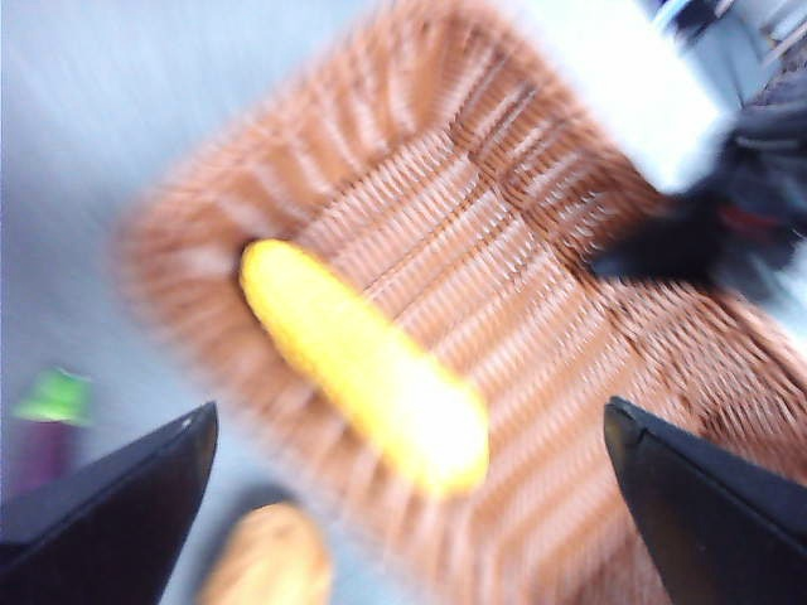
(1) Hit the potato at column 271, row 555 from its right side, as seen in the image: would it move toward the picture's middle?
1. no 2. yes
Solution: 1. no
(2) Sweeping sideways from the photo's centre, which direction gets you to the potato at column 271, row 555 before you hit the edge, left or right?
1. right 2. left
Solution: 2. left
